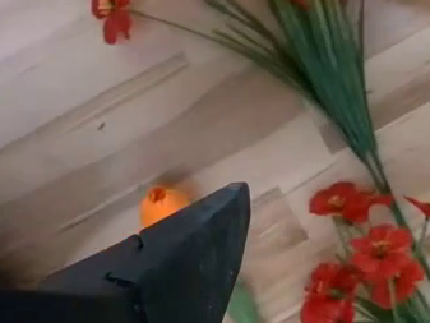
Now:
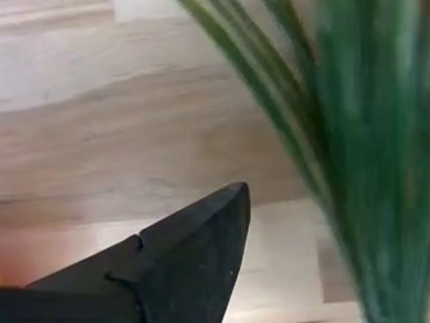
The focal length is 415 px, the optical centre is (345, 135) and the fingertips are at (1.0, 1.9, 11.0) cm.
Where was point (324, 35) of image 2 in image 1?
[291, 38]
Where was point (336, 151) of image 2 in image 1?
[314, 83]
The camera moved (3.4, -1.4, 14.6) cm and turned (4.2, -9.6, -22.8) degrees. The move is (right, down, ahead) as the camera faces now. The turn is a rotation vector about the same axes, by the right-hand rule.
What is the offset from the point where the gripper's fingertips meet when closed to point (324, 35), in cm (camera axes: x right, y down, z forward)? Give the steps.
In image 1: (291, 38)
Lens distortion: small
With the camera's turn undone = (291, 38) rotated by (-4.2, 9.6, 22.8) degrees = (395, 69)
Disparity in x = 395 - 324 = 71 px
Pixels from centre = 395 - 345 = 50 px
Depth = (focal length · move right - pixels from centre · move ahead) / disparity = (415 · 3.4 - 50 · 14.6) / 71 = (1411 - 730) / 71 = 681 / 71 = 9.6 cm
Right of the camera = (x - centre x) · depth / focal length = (324 - 345) · 9.6 / 415 = -0.5 cm
Down from the camera = (y - centre y) · depth / focal length = (35 - 135) · 9.6 / 415 = -2.3 cm
Offset = (right, down, depth) - fingertips = (-0.5, -2.3, 9.6) - (1.0, 1.9, 11.0) = (-1.5, -4.2, -1.4) cm
Between the fingers? no
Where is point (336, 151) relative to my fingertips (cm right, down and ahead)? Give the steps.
In image 1: (314, 83)
Lens distortion: small
With the camera's turn undone = (314, 83) rotated by (-4.2, 9.6, 22.8) degrees = (398, 119)
Disparity in x = 398 - 336 = 62 px
Pixels from centre = 398 - 345 = 53 px
Depth = (focal length · move right - pixels from centre · move ahead) / disparity = (415 · 3.4 - 53 · 14.6) / 62 = (1411 - 773.8) / 62 = 637.2 / 62 = 10.3 cm
Right of the camera = (x - centre x) · depth / focal length = (336 - 345) · 10.3 / 415 = -0.2 cm
Down from the camera = (y - centre y) · depth / focal length = (151 - 135) · 10.3 / 415 = 0.4 cm
Offset = (right, down, depth) - fingertips = (-0.2, 0.4, 10.3) - (1.0, 1.9, 11.0) = (-1.2, -1.5, -0.7) cm
Between the fingers? maybe
